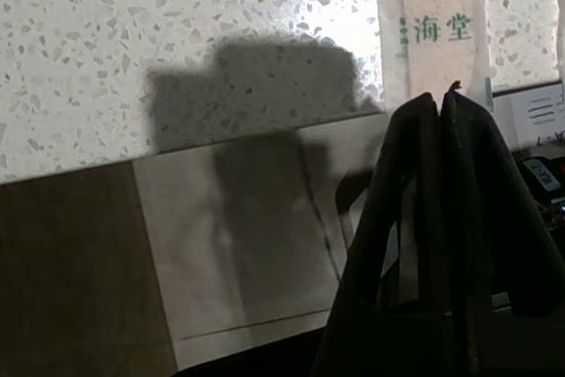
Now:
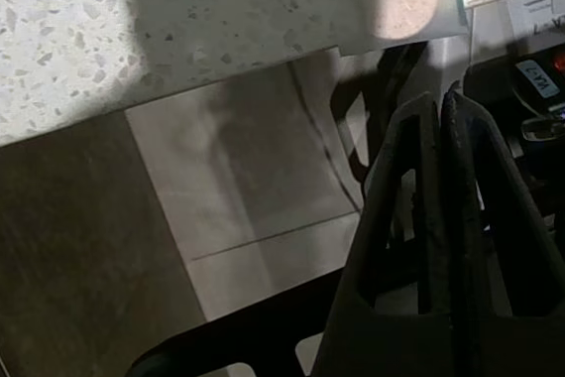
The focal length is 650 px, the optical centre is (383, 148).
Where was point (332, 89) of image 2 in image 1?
[339, 182]
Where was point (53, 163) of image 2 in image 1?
[66, 223]
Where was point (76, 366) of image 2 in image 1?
out of view
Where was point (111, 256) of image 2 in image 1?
[106, 323]
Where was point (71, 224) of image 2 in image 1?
[75, 285]
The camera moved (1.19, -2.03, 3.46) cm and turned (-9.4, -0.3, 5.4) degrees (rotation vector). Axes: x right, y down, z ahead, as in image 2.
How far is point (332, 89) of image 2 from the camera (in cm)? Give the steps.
Same point in image 1: (339, 182)
Lens distortion: small
With the camera's turn undone = (339, 182) rotated by (9.4, 0.3, -5.4) degrees = (341, 79)
Parallax in y = 79 - 89 = -10 px
Pixels from centre = 79 - 148 = -69 px
Depth = (focal length * move down - pixels from centre * move ahead) / parallax = (650 * (-2.03) - (-69) * 3.46) / (-10) = (-1319.5 - (-238.74)) / (-10) = -1080.76 / (-10) = 108.1 cm
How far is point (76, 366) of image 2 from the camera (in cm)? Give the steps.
Same point in image 1: out of view, so can't triangulate
Depth ≈ 67.9 cm
